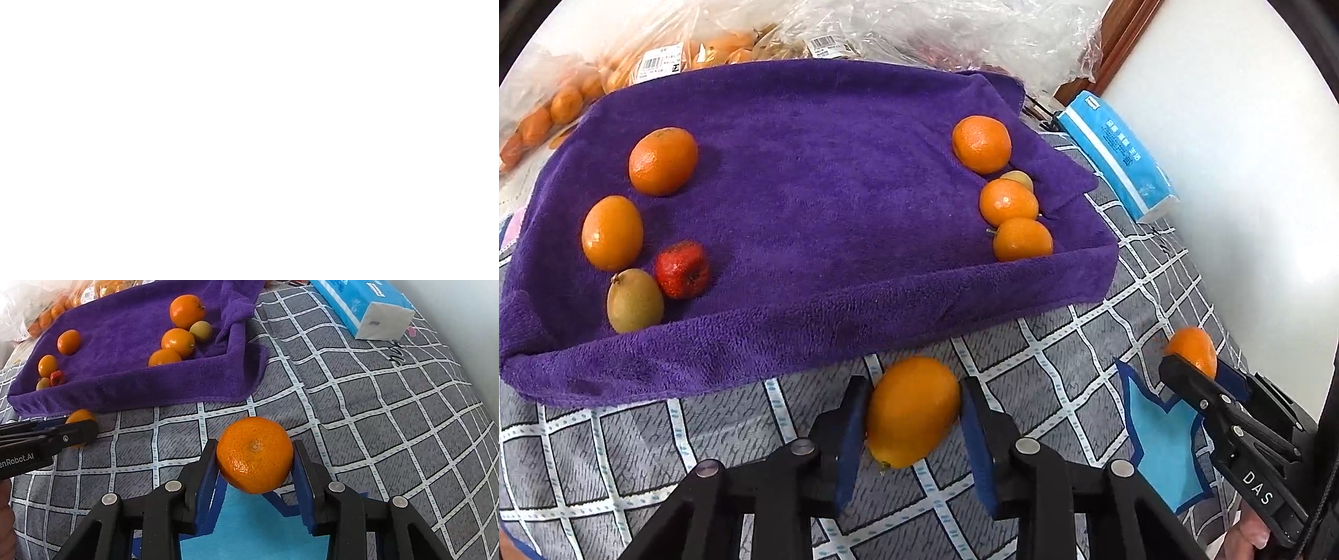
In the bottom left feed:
A grasp on the round mandarin seen at <254, 455> requires a jaw opening of about 3.8 cm.
The distance separating the blue tissue pack seen at <356, 299> and the round mandarin seen at <254, 455> is roughly 20.0 cm.
